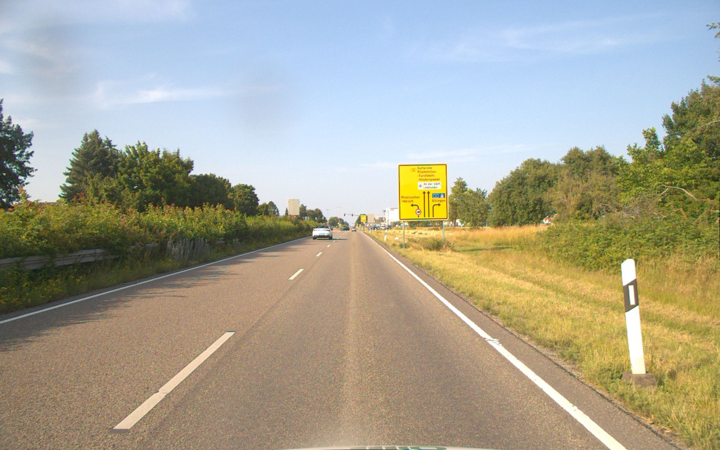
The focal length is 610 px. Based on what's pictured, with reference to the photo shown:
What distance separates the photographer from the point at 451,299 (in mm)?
12523

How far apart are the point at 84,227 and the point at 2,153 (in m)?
34.2

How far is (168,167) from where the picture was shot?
259 ft

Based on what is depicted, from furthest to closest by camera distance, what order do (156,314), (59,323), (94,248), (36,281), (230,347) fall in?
(94,248) → (36,281) → (156,314) → (59,323) → (230,347)

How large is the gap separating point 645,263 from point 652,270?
761 mm

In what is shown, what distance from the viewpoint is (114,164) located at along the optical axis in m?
75.8

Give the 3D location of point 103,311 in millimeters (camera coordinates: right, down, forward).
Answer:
(-4514, 1485, 10429)

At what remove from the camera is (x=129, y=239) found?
16897mm

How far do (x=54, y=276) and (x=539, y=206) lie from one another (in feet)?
236

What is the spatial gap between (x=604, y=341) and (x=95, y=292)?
1046 centimetres

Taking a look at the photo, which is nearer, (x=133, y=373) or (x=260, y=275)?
(x=133, y=373)

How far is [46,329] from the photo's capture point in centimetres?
869

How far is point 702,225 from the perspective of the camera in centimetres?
1968

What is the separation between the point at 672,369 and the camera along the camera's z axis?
6.47 meters

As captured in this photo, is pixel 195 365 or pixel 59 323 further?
pixel 59 323

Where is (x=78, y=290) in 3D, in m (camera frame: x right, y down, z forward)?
(-6.13, 1.41, 12.93)

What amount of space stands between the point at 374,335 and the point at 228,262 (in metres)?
16.0

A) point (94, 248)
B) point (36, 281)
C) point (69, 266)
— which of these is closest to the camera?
point (36, 281)

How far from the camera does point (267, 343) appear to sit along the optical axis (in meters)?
7.77

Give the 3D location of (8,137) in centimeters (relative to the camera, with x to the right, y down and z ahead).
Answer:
(-2530, -565, 4282)

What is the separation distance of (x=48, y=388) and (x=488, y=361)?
451 cm

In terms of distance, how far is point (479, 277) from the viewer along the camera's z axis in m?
17.2

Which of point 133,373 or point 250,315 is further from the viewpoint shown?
point 250,315
